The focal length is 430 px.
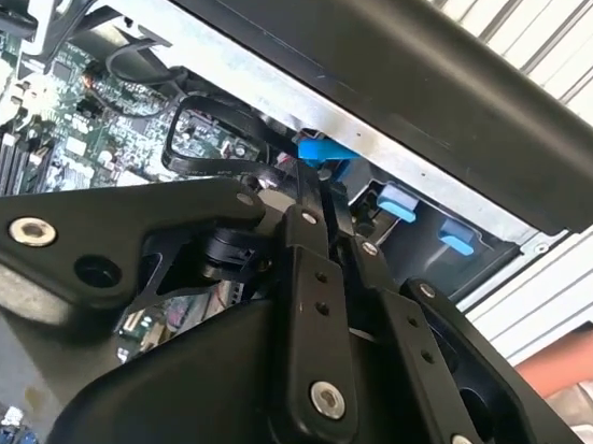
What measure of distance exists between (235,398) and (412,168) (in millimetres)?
106

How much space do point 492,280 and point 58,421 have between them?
171mm

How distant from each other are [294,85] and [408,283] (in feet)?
0.227

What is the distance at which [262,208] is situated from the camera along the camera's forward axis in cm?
11.5

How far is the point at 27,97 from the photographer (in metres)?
0.300

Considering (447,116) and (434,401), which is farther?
(447,116)

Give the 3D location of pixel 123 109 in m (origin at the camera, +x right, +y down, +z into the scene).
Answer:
(-0.124, -0.081, 0.301)

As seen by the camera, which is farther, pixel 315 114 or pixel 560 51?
pixel 560 51

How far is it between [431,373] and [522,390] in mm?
28

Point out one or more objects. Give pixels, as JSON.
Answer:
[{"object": "blue wire", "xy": [326, 152]}]

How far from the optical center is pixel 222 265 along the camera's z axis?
10.9cm

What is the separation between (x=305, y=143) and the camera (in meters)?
0.172

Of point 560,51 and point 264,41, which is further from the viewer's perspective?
point 560,51

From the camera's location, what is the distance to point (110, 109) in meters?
0.302

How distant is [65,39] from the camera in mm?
161

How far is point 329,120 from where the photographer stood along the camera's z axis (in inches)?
5.48

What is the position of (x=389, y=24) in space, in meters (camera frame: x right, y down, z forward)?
(0.027, -0.058, 0.122)

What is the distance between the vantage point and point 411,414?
74 mm
